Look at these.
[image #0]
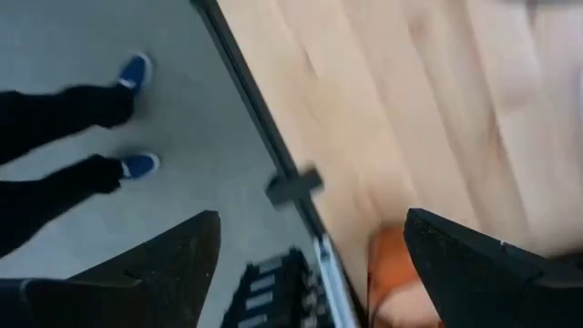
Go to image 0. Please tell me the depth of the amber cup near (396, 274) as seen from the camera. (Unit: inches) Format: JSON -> {"answer_in": 9.6}
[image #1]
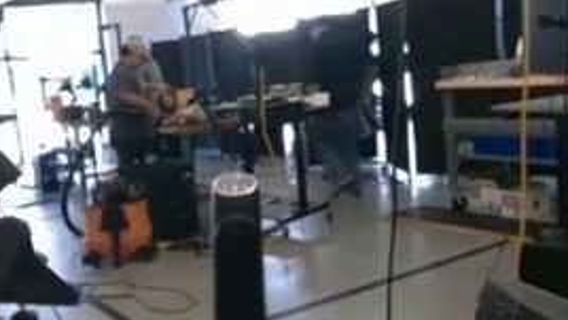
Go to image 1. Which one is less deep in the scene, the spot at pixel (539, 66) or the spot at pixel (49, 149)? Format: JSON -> {"answer": "spot at pixel (539, 66)"}
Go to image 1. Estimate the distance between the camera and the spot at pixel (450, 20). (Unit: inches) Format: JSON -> {"answer_in": 172.7}
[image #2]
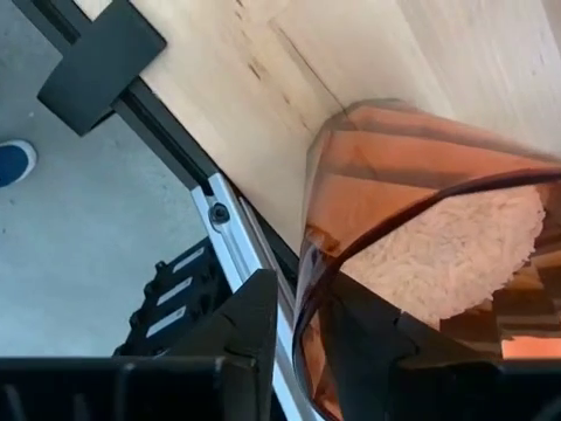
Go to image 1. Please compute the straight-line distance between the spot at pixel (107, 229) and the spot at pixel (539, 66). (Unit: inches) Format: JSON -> {"answer_in": 113.1}
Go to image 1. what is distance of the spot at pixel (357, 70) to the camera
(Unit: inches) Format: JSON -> {"answer_in": 201.2}
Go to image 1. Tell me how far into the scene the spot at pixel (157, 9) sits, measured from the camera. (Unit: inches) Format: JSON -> {"answer_in": 202.6}
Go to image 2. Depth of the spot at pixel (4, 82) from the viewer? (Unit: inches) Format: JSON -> {"answer_in": 33.4}
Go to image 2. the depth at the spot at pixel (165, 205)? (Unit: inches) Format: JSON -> {"answer_in": 40.4}
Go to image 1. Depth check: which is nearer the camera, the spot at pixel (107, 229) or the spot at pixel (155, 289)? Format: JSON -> {"answer": "spot at pixel (155, 289)"}
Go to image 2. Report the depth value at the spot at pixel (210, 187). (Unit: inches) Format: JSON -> {"answer_in": 7.4}
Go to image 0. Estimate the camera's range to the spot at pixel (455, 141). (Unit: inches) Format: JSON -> {"answer_in": 11.4}
